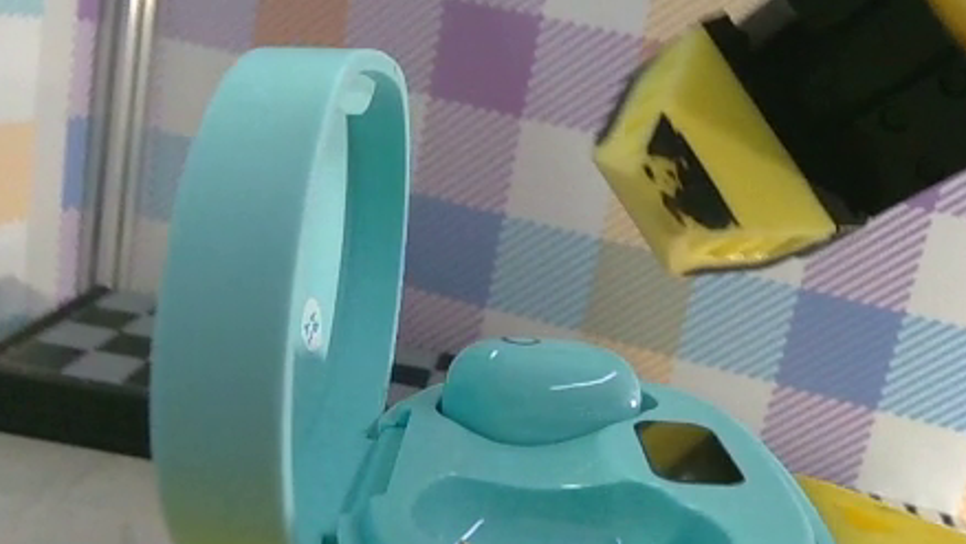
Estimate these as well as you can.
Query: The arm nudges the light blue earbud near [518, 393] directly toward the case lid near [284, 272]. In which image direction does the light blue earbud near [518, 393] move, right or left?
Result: Left.
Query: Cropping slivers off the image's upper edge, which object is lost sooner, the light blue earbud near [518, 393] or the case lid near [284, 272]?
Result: The case lid.
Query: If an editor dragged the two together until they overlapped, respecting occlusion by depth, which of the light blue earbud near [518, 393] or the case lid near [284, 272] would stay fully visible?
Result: The case lid.
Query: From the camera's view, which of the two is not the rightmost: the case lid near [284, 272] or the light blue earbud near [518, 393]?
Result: The case lid.
